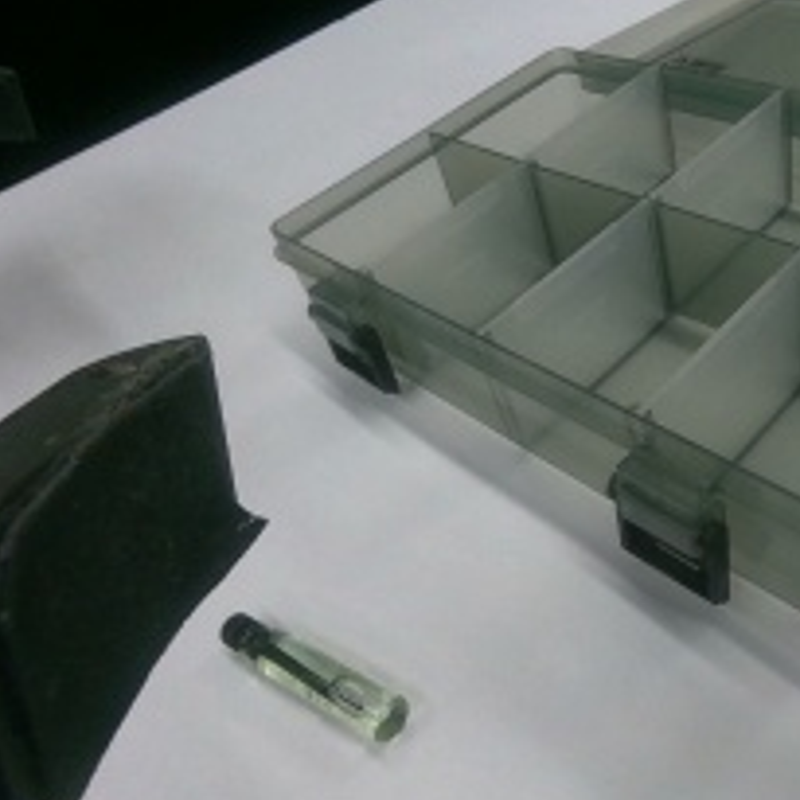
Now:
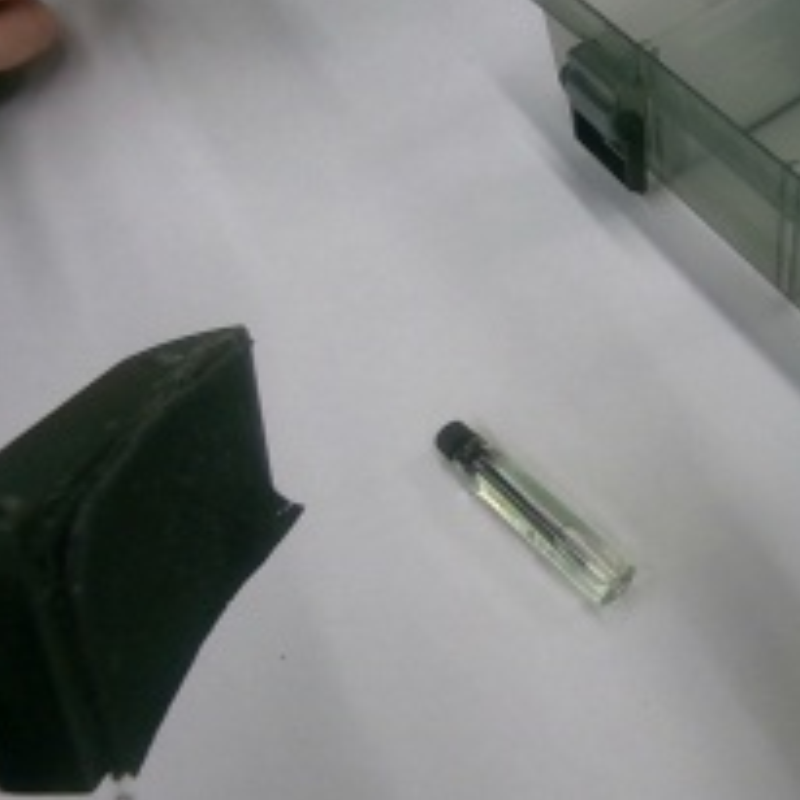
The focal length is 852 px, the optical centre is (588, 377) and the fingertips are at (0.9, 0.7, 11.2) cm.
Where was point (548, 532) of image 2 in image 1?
[326, 688]
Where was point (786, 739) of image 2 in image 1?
out of view
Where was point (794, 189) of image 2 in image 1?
[484, 350]
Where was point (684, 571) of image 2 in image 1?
[455, 695]
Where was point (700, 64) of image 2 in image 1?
[413, 278]
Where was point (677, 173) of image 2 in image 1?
[425, 372]
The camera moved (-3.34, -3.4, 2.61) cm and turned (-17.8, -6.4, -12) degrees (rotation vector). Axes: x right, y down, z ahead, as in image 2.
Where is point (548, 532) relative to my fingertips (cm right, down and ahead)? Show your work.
Same point in image 1: (326, 688)
Lens distortion: small
With the camera's turn undone = (326, 688) rotated by (17.8, 6.4, 12) degrees = (410, 362)
Shift in y = 362 - 532 = -170 px
Pixels from centre = 362 - 377 = -15 px
Depth = (focal length * move down - pixels from centre * move ahead) / shift = (852 * (-3.4) - (-15) * 2.61) / (-170) = (-2896.8 - (-39.15)) / (-170) = -2857.65 / (-170) = 16.8 cm
Right of the camera = (x - centre x) * depth / focal length = (548 - 588) * 16.8 / 852 = -0.8 cm
Down from the camera = (y - centre y) * depth / focal length = (532 - 377) * 16.8 / 852 = 3.1 cm
Offset = (right, down, depth) - fingertips = (-0.8, 3.1, 16.8) - (0.9, 0.7, 11.2) = (-1.7, 2.4, 5.6) cm
If I closed now, would that point be between the fingertips? no
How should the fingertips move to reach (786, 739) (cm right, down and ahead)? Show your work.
Same point in image 1: out of view, so can't triangulate
Estimated depth ~ 14.8 cm
Right of the camera = (x - centre x) * depth / focal length = (786 - 588) * 14.8 / 852 = 3.4 cm
Down from the camera = (y - centre y) * depth / focal length = (739 - 377) * 14.8 / 852 = 6.3 cm
Offset = (right, down, depth) - fingertips = (3.4, 6.3, 14.8) - (0.9, 0.7, 11.2) = (2.5, 5.6, 3.6) cm
If I closed now, would that point be between the fingertips? no
